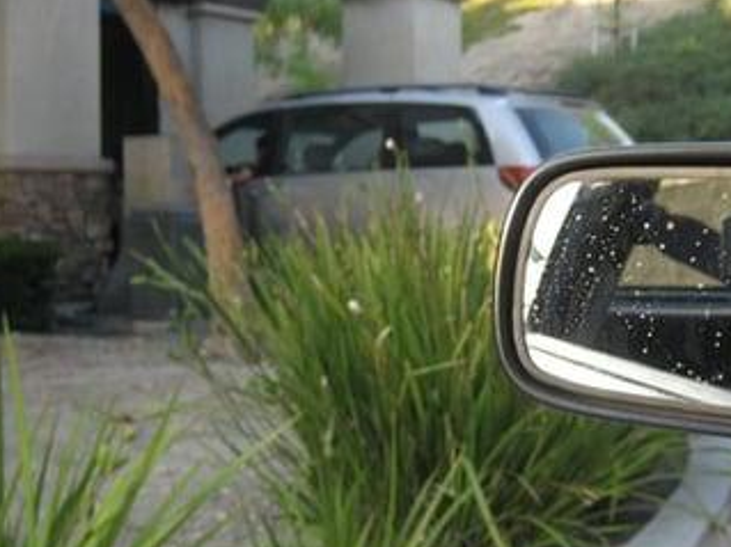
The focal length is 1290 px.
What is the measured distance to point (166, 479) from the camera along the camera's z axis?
191 inches

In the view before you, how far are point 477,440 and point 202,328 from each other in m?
4.95

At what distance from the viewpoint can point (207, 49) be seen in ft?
49.0

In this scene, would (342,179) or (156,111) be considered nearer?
(342,179)

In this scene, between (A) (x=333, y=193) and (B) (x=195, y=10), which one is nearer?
(A) (x=333, y=193)

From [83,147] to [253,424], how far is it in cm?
749

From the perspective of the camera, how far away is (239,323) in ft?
14.0

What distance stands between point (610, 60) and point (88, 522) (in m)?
13.0

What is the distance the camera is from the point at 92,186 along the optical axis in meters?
11.4

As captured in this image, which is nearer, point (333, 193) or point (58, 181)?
point (333, 193)

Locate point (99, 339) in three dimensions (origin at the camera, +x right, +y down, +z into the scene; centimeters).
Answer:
(-175, 44, 872)

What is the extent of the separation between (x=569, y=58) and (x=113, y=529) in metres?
13.4

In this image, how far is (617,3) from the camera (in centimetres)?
1647

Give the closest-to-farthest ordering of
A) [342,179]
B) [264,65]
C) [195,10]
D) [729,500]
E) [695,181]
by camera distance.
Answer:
[695,181] → [729,500] → [342,179] → [195,10] → [264,65]

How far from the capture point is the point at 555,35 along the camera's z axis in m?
16.7

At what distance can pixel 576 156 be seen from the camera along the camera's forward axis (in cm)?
176

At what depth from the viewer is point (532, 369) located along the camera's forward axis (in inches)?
70.1

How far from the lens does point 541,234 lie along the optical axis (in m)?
1.82

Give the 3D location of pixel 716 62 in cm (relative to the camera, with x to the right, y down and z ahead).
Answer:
(320, -193, 1152)

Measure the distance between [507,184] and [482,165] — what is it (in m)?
0.39

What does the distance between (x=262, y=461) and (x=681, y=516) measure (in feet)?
4.42

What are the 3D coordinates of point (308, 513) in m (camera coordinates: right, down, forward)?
(-0.16, 0.69, 3.71)

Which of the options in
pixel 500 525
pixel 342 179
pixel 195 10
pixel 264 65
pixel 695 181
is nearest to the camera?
pixel 695 181
